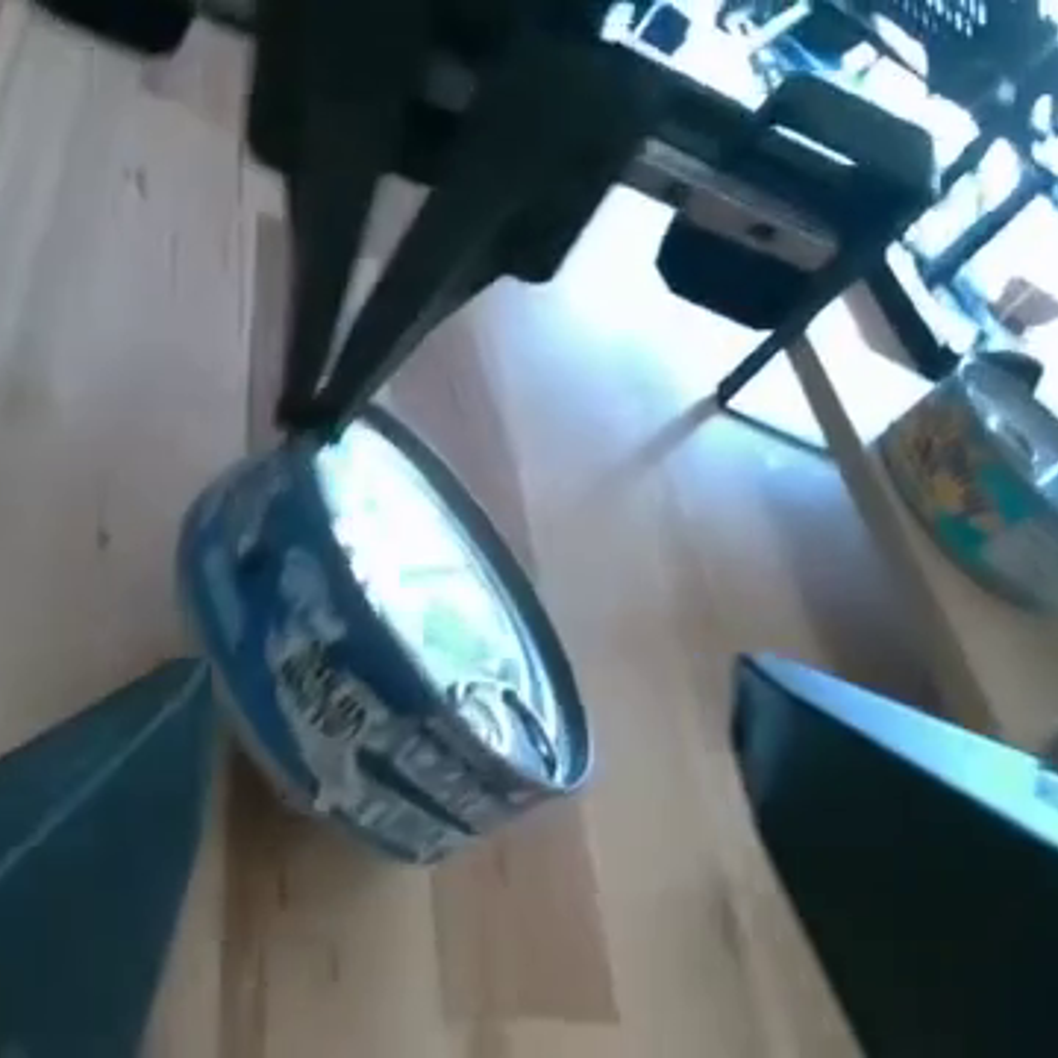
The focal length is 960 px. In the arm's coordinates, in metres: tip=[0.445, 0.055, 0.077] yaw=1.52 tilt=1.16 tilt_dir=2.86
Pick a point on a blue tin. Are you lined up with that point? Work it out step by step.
Blue tin: at (371, 630)
Where the gripper would land, going straight down: (221, 935)
Error right in the image: about -0.002 m
Error up in the image: about 0.025 m
Image right, in the arm's axes = (cos(yaw), sin(yaw)) = (cos(1.52), sin(1.52)) = (0.051, 0.999)
Image up, in the arm's axes = (-sin(yaw), cos(yaw)) = (-0.999, 0.051)
Move = error right * image right + error up * image up = -0.002 * (0.051, 0.999) + 0.025 * (-0.999, 0.051) = (-0.025, -0.001) m
Goal = tip + move = (0.445, 0.055) + (-0.025, -0.001) = (0.420, 0.054) m
Length of the move = sqrt((-0.025)^2 + (-0.001)^2) = 0.025 m
Lined up (within 0.02 m)? 0.025 >= 0.02, so no
